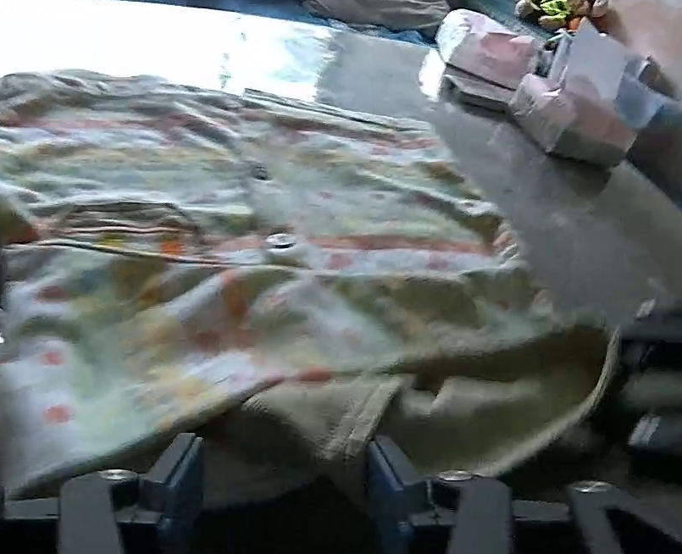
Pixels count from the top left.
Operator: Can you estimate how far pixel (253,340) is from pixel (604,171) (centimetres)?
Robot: I get 53.4 cm.
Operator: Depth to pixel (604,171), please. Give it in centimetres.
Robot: 64.9 cm.
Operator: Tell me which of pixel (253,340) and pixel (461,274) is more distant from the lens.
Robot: Pixel (461,274) is further.
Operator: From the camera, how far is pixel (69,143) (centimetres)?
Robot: Close to 34.0 cm.
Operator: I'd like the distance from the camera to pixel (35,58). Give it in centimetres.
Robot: That's 40.8 cm.
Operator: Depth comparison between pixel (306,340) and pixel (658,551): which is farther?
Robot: Pixel (306,340) is farther.
